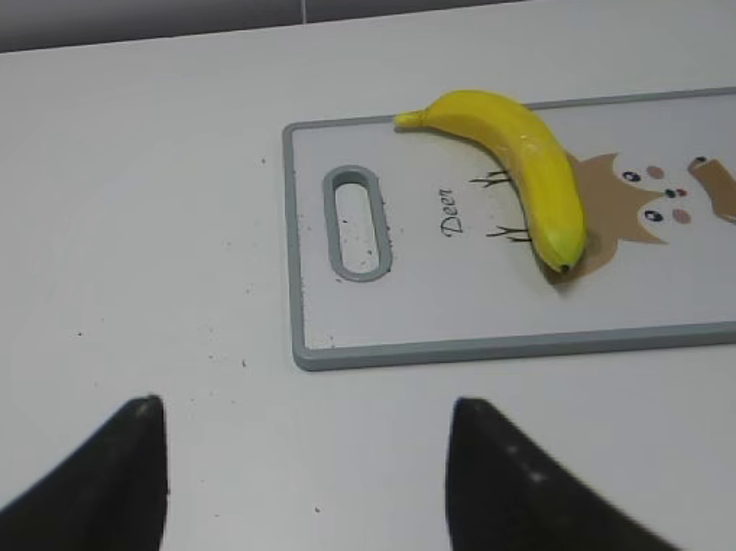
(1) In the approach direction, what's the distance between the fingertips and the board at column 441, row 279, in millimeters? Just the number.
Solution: 310
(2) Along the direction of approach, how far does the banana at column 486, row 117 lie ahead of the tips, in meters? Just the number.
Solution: 0.404
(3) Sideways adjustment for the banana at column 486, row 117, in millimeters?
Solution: right by 131
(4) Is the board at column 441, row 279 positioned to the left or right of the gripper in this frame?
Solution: right
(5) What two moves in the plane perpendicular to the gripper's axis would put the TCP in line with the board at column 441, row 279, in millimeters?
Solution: right by 88 and down by 93
